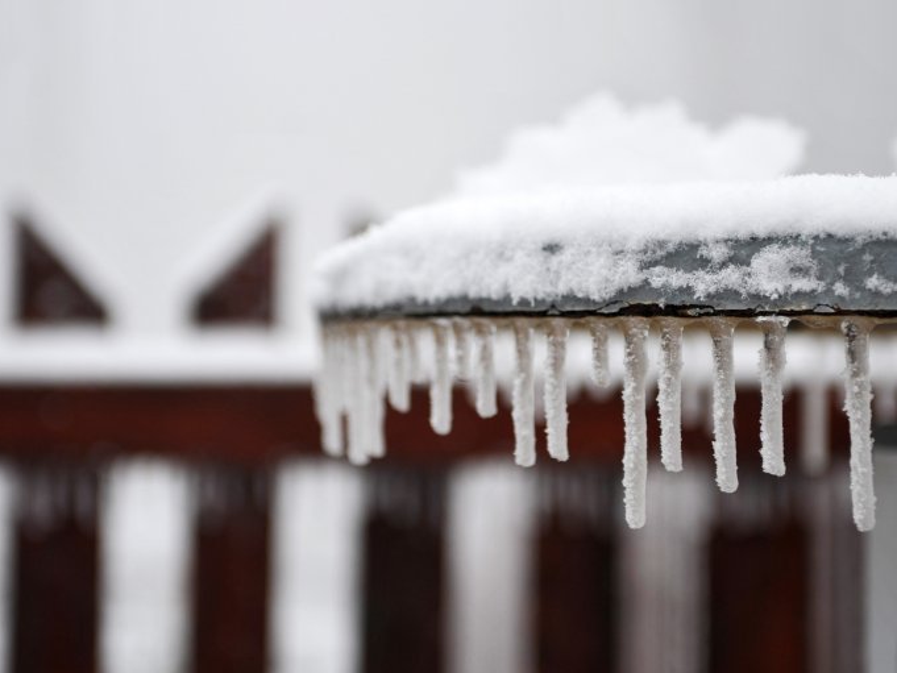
Tell me how far into the scene the icicle seen at (x=860, y=422) sits, measured from the camera. (Unit: m) No need to be exact.
Around 0.72 metres.
Quick one: depth of the surface at (x=509, y=291), in m? No need to be exact.
Around 0.74 metres.
Find the real distance, not the image one, between the surface at (x=509, y=291) and the icicle seen at (x=860, y=422). (Unit: m) No need to be exact.
Around 0.17 metres.
From this vantage point, how far off is the surface at (x=588, y=285), in m? No need to be exact.
Around 0.72 metres.
